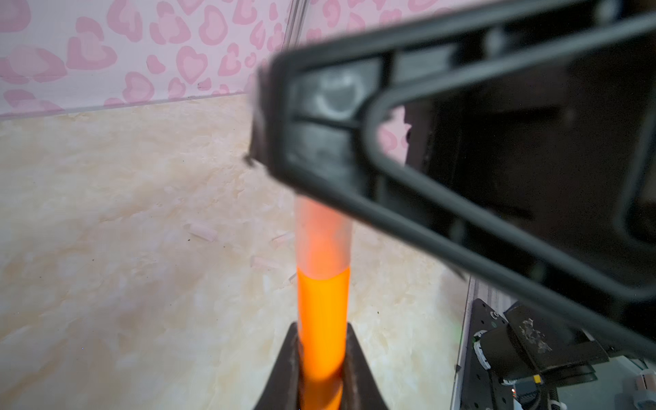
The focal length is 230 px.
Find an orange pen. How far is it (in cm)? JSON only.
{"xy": [319, 383], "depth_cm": 6.5}
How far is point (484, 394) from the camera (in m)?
0.323
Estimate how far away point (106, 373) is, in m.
0.212
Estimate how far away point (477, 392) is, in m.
0.321
